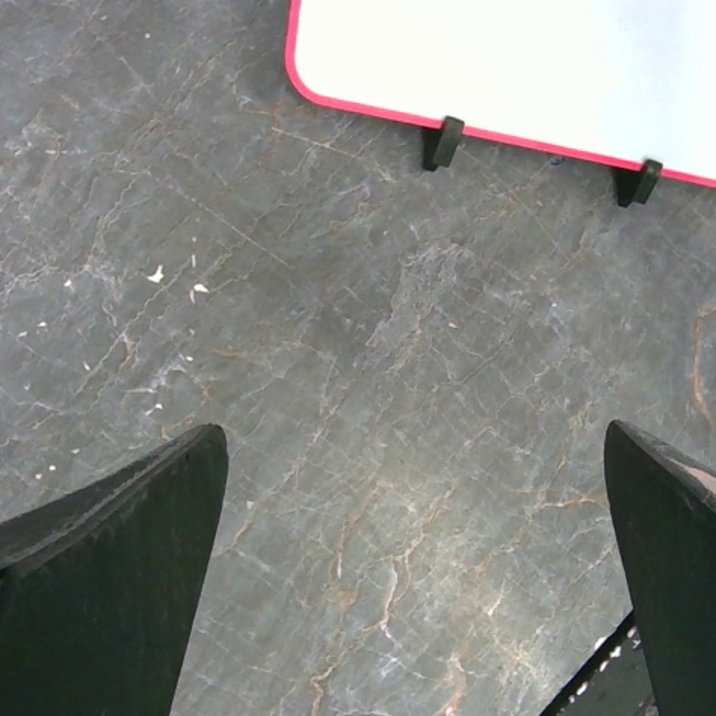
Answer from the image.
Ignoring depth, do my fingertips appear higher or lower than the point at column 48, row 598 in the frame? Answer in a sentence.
The fingertips are higher in the frame.
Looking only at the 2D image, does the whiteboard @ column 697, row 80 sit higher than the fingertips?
Yes.
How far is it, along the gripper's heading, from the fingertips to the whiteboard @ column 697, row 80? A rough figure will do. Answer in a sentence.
Depth-wise, along the approach, the whiteboard lies in front of the fingers by 35 cm.
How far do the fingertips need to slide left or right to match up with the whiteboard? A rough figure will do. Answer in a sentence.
The sideways correction needed to align the end effector with the whiteboard is 20 cm to the right.
